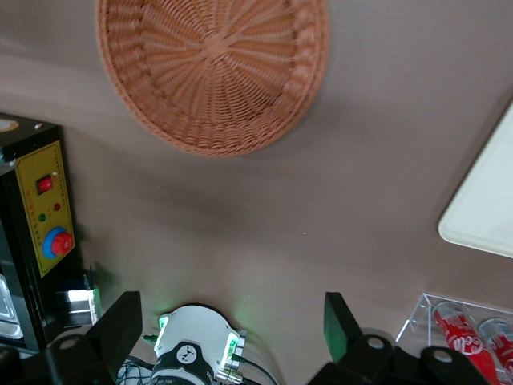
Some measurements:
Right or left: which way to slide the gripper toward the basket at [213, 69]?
left

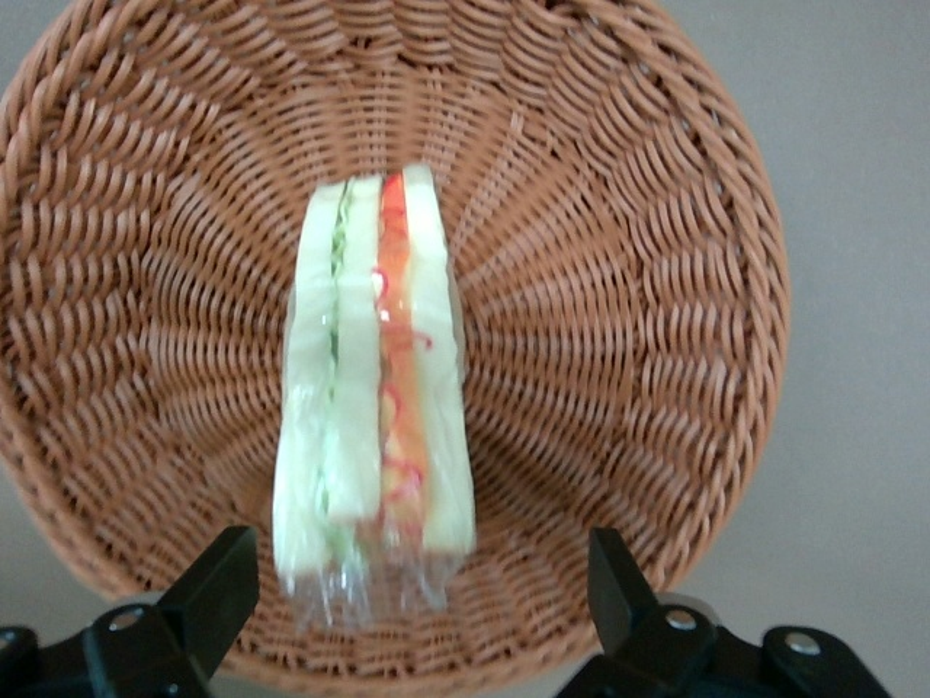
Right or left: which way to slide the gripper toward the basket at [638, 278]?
right

